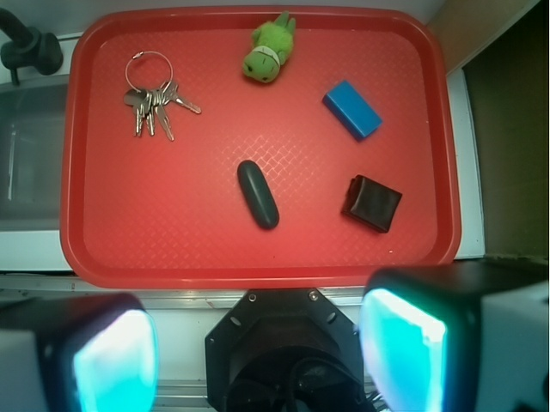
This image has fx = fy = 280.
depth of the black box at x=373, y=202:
0.260 m
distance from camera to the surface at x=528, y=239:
0.246 m
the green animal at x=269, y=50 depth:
0.268 m
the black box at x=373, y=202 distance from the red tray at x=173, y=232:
0.193 m
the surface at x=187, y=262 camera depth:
0.276 m
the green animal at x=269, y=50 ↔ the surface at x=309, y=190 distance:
0.141 m
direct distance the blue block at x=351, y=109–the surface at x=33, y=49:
0.334 m
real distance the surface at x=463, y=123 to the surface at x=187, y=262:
0.340 m
